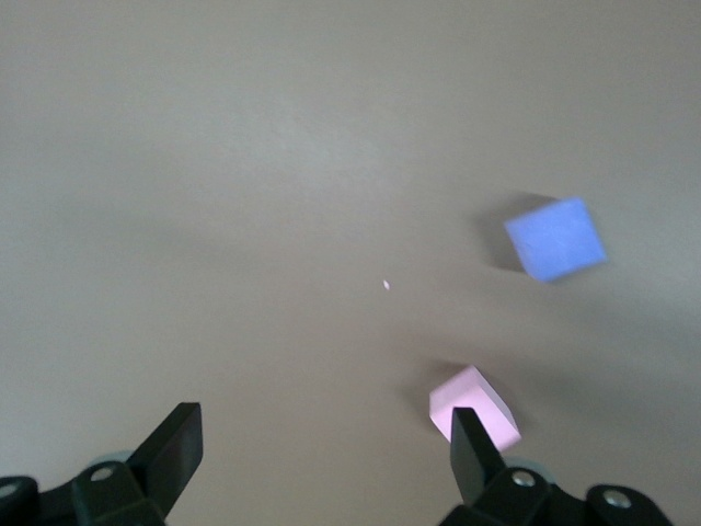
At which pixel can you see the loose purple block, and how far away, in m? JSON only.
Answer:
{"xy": [555, 237], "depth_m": 0.377}

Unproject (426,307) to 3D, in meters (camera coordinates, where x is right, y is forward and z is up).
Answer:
(0.080, 0.467, -0.044)

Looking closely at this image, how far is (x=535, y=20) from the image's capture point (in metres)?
0.41

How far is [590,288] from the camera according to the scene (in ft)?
1.42

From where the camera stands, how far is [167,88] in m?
0.49

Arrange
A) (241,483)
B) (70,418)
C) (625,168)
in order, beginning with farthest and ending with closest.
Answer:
(70,418) → (241,483) → (625,168)

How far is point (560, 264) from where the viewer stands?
15.01 inches

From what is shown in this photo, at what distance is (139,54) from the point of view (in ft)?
1.61

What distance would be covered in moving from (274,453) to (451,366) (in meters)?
0.24

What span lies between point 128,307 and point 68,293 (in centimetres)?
9.0

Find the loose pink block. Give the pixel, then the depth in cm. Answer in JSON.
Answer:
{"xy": [489, 412], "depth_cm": 40.8}

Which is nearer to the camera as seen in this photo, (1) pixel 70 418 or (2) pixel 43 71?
(2) pixel 43 71

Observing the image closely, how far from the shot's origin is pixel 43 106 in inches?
20.56

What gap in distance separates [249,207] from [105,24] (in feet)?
0.90

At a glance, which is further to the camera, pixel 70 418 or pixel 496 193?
pixel 70 418

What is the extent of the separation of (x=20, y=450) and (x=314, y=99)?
630 millimetres

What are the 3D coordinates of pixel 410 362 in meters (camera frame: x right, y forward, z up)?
(0.063, 0.478, -0.106)

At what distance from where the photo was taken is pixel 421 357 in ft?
1.56

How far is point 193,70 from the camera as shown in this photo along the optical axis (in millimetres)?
482
